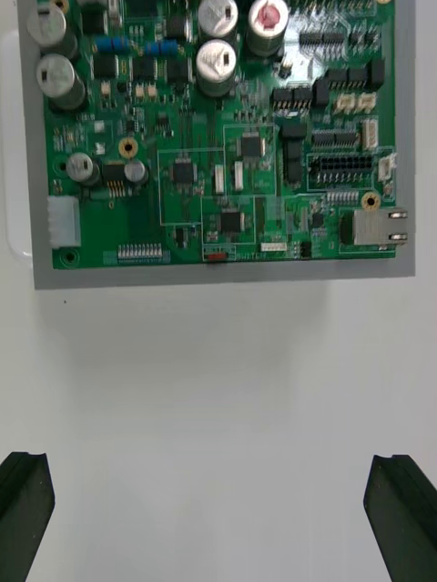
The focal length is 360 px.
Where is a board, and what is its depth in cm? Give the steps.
Pixel: (309, 146)
Edge pixels: (46, 135), (394, 124)
Apparent span = √((394 − 46)² + (135 − 124)²) = 348 px
True span ≈ 17.1 cm
Distance from the camera = focal length × true span ÷ apparent span = 360 × 17.1 ÷ 348 = 17.7 cm
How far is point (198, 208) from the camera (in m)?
0.178
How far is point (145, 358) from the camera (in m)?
0.328
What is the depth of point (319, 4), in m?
0.168
